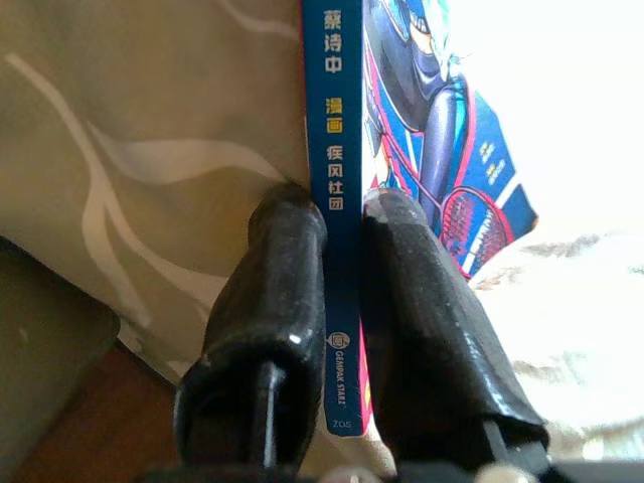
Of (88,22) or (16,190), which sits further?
(16,190)

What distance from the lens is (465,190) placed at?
0.520 feet

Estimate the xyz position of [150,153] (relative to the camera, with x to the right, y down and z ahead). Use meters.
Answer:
(-0.044, -0.022, 0.105)

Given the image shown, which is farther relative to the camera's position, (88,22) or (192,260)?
(192,260)

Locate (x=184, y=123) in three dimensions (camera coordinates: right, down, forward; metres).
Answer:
(-0.033, -0.028, 0.098)

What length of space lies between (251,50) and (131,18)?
33 mm

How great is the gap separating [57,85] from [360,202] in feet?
0.287

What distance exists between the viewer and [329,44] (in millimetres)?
73

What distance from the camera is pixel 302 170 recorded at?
0.301 feet

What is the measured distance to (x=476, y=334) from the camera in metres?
0.058

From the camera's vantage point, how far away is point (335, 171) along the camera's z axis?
84mm

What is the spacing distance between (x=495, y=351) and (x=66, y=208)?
0.126m

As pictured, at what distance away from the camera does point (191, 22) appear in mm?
84

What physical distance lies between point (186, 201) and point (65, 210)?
0.047 m

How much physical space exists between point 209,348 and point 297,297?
0.017m

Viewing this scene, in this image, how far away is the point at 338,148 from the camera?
0.268 feet

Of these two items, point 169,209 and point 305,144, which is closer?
point 305,144

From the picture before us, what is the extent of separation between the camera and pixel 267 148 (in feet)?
0.299

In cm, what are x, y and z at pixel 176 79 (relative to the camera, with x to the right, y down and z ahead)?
(-3.3, -3.7, 9.3)

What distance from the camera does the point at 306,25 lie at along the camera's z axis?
7.3 cm
